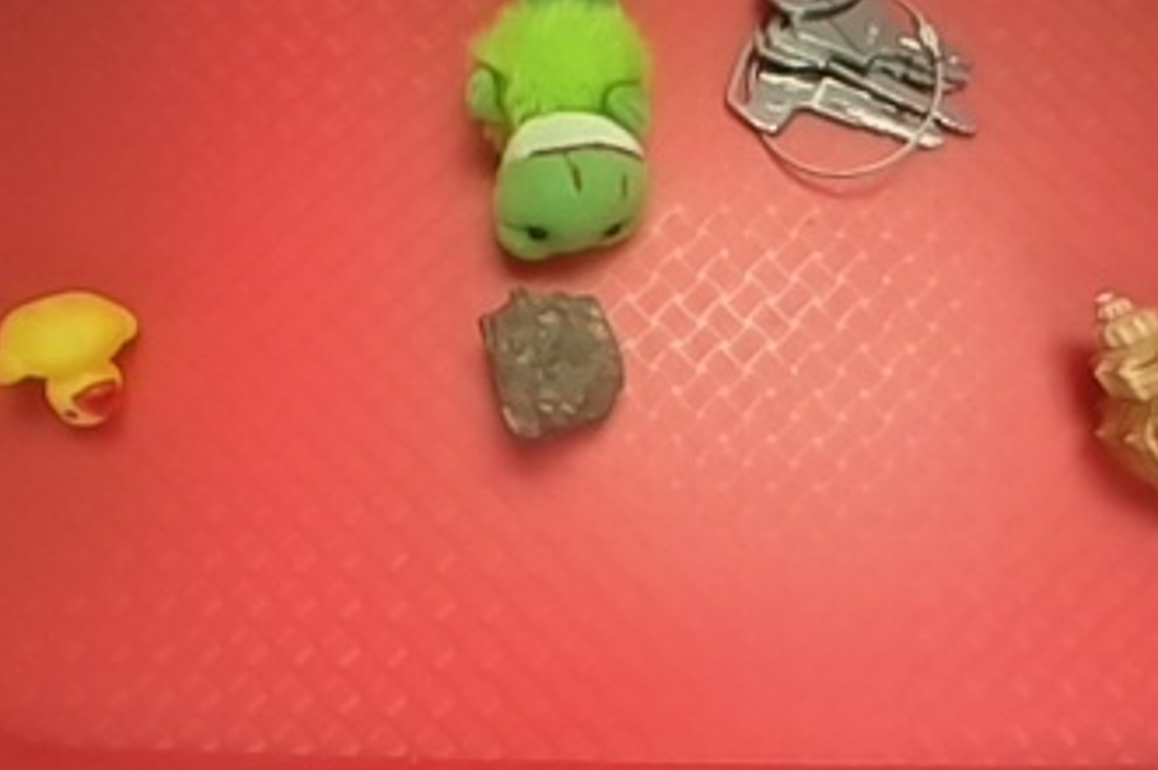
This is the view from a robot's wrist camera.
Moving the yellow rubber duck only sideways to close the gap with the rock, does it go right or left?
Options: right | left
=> right
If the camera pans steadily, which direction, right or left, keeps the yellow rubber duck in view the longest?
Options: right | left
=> left
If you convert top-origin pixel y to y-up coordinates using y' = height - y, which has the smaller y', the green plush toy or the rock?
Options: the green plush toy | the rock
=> the rock
